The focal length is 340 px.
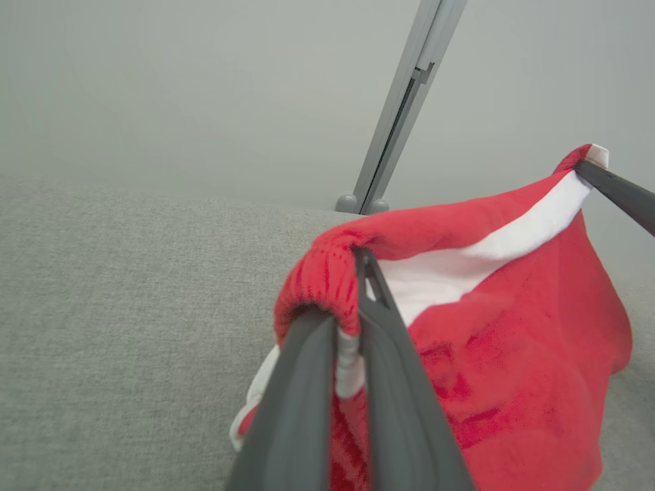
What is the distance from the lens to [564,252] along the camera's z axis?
224 mm

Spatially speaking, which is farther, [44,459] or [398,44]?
[398,44]

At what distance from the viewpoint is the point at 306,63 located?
0.50m

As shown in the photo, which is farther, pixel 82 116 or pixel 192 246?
pixel 82 116

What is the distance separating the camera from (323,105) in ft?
1.77

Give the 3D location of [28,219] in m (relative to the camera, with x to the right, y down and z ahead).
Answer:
(-0.193, -0.017, 0.227)

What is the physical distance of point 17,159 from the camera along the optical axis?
0.54 m

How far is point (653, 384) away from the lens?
0.792 ft

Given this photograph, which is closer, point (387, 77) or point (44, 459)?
point (44, 459)

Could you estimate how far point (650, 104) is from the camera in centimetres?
58.9

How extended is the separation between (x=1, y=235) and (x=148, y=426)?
16.0cm

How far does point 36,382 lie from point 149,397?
0.05 metres

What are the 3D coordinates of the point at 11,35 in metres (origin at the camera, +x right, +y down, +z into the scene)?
(-0.411, -0.273, 0.435)

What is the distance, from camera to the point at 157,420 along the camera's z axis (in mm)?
148

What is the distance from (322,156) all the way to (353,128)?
0.07 meters

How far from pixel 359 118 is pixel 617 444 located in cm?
51.8

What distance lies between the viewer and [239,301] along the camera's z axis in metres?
0.21

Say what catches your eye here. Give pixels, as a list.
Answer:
- garment (520, 307)
